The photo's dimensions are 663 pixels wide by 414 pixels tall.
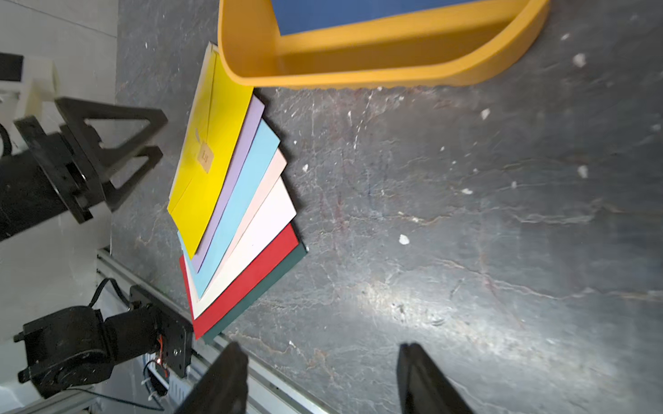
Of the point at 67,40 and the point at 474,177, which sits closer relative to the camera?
the point at 474,177

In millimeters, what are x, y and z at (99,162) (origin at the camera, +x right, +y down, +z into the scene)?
(-186, -34, 239)

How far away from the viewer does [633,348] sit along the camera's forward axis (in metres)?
0.159

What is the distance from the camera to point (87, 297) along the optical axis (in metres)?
0.678

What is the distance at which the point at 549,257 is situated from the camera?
6.95 inches

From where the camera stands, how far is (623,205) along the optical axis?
156mm

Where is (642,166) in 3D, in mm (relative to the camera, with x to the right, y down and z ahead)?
(153, -19, 151)

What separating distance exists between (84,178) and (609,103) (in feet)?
1.163

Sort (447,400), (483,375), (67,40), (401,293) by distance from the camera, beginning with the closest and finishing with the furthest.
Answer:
1. (447,400)
2. (483,375)
3. (401,293)
4. (67,40)

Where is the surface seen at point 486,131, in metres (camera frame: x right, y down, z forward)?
(0.098, -0.045, 0.191)

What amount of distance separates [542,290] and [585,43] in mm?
128

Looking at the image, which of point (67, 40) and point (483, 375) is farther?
point (67, 40)

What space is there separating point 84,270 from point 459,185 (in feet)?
2.588

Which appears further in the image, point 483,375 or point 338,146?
point 338,146

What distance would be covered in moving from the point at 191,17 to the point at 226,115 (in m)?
0.166

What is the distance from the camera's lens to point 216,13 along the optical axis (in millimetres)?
366

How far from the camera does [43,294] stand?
617 mm

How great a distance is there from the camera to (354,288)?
10.26 inches

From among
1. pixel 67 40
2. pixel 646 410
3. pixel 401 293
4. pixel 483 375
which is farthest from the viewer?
pixel 67 40

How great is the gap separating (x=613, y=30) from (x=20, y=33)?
0.851 meters

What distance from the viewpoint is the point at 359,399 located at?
0.264m

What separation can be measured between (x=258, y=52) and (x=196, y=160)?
19.6cm

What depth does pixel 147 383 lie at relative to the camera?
49.2 centimetres
